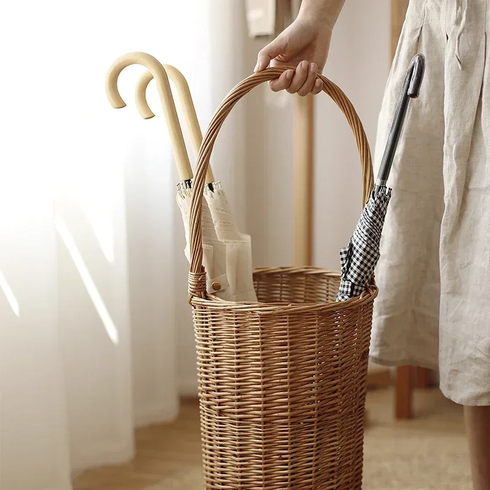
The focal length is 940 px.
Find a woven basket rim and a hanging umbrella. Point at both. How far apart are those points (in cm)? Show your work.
Woven basket rim: at (284, 306), depth ~ 136.8 cm
Hanging umbrella: at (378, 199), depth ~ 144.0 cm
Difference across the image ~ 21.8 cm
Depth difference = 144.0 - 136.8 = 7.2 cm
Total distance = sqrt(difference across the image**2 + depth difference**2) = sqrt(21.8**2 + 7.2**2) = 23.0 cm
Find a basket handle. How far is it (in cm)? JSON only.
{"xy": [209, 147], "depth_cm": 138.4}
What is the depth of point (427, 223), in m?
1.58
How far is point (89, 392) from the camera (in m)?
1.73
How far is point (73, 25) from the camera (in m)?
1.61
